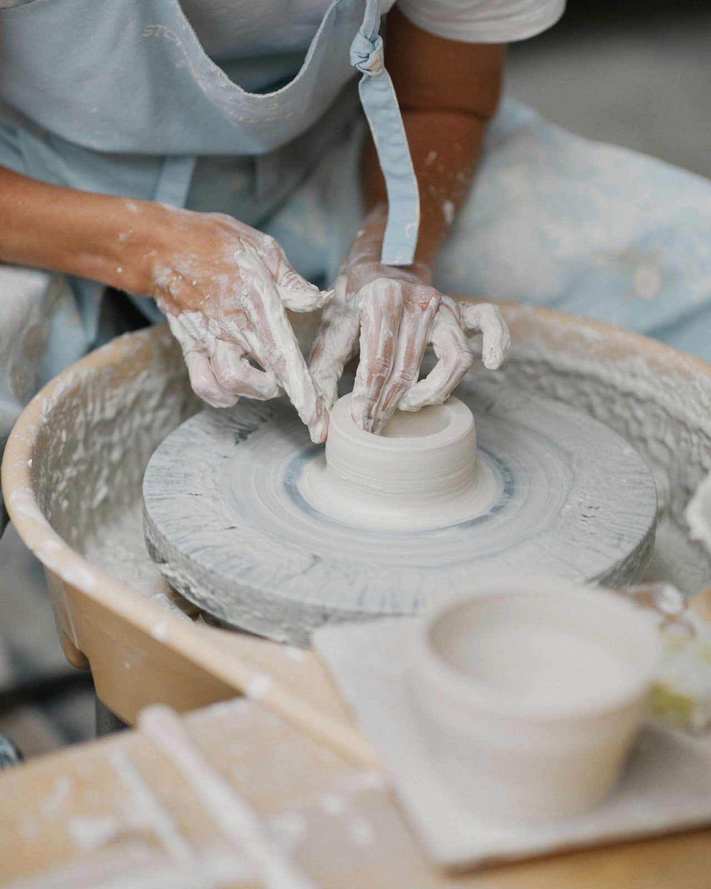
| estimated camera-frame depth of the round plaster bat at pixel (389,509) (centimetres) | 85 |
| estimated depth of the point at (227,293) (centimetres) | 88 |
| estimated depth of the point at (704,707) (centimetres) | 63 |
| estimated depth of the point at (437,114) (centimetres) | 110 |
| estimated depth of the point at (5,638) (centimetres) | 114 |
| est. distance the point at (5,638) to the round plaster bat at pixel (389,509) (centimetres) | 43 |
